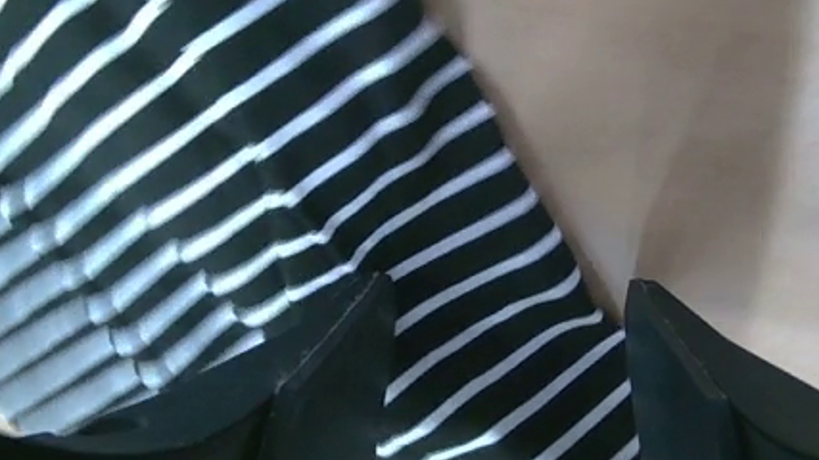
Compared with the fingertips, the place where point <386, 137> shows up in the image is higher.
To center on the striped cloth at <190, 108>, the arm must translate left.
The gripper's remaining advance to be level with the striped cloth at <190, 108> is 2.6 centimetres.
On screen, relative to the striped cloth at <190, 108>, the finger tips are lower.
